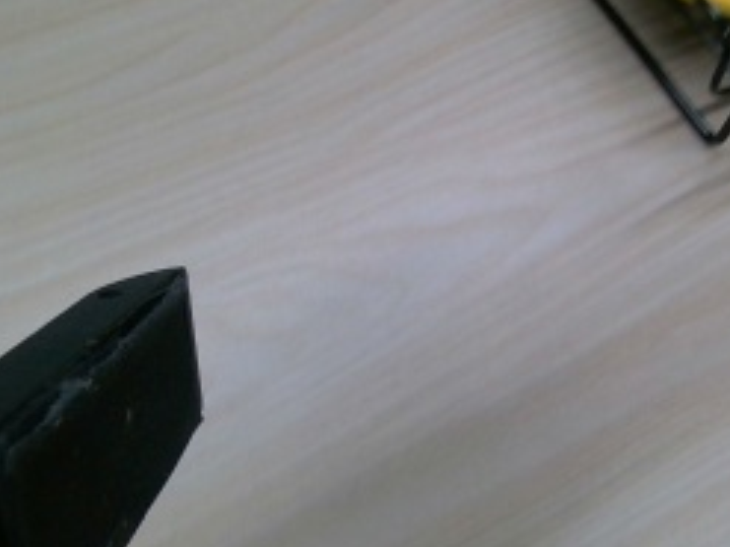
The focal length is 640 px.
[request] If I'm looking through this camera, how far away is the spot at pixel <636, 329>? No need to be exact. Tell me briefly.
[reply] About 0.21 metres from the camera.
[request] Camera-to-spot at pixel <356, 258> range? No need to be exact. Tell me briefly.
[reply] Depth: 0.23 metres.
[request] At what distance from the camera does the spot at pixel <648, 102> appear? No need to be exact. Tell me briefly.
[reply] About 0.24 metres from the camera.
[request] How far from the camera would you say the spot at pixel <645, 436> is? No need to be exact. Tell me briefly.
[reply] About 0.19 metres.
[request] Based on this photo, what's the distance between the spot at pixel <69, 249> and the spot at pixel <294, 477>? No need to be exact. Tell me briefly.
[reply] Close to 0.11 metres.
